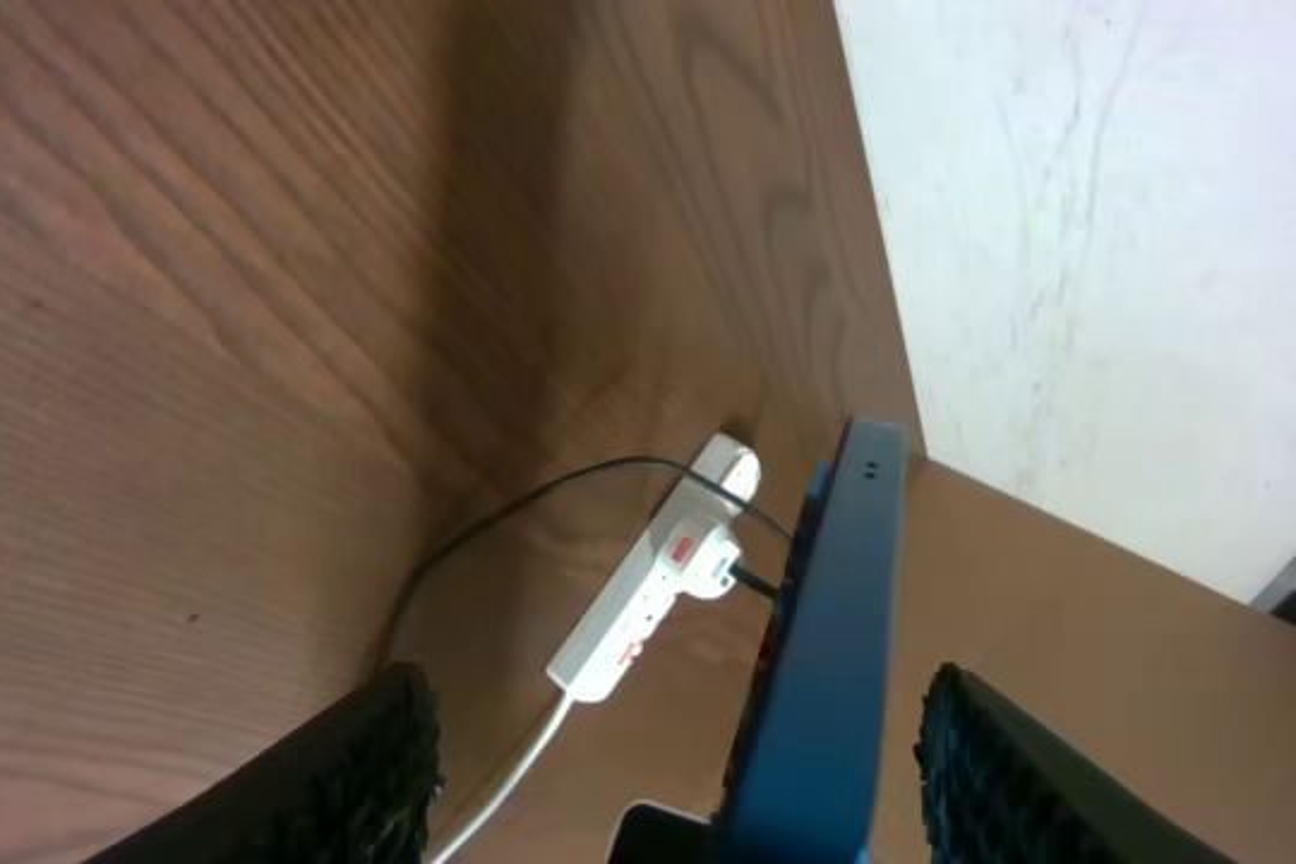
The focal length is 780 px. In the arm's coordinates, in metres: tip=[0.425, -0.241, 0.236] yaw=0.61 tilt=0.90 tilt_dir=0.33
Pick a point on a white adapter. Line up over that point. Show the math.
White adapter: at (685, 553)
Spot straight below the gripper: (19, 197)
Error right in the image ~ 0.229 m
Error up in the image ~ -0.297 m
Image right, in the arm's axes = (cos(yaw), sin(yaw)) = (cos(0.61), sin(0.61)) = (0.820, 0.573)
Image up, in the arm's axes = (-sin(yaw), cos(yaw)) = (-0.573, 0.820)
Move = error right * image right + error up * image up = 0.229 * (0.820, 0.573) + (-0.297) * (-0.573, 0.820) = (0.358, -0.112) m
Target = tip + move = (0.425, -0.241) + (0.358, -0.112) = (0.783, -0.353) m
Distance to move = sqrt(0.358**2 + (-0.112)**2) = 0.375 m
Already lined up (within 0.02 m)? 0.375 >= 0.02, so no
